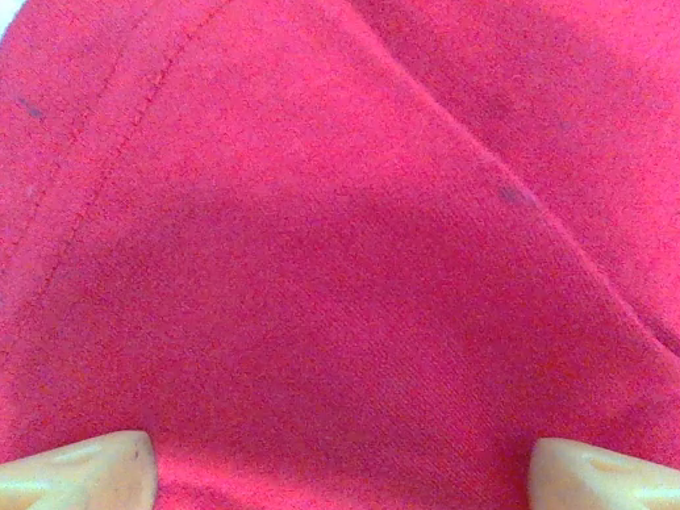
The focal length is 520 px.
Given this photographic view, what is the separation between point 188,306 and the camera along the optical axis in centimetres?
9.5

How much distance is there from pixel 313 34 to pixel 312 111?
1.4 centimetres

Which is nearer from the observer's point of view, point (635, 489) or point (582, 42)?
point (635, 489)

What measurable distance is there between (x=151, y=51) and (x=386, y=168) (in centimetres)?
4.7

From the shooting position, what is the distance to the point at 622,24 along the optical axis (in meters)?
0.095

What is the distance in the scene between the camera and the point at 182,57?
94 mm

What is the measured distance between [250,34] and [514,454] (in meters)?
0.091

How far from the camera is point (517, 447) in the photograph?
3.75 inches

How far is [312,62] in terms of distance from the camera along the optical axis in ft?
0.310

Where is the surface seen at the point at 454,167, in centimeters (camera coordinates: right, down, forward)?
(2.0, -1.5, 9.3)

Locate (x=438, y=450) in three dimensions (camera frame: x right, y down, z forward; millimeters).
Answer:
(18, 36, 94)

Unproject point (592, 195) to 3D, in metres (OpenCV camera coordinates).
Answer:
(0.046, -0.011, 0.094)

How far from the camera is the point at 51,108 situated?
0.093 metres

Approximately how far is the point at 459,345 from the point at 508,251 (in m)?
0.019

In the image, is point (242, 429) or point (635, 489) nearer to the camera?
point (635, 489)

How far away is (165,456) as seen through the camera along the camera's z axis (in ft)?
0.313

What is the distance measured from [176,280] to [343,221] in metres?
0.032

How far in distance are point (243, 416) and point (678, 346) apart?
3.17 inches

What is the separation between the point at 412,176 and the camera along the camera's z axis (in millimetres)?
93

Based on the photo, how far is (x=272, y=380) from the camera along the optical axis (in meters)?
0.096
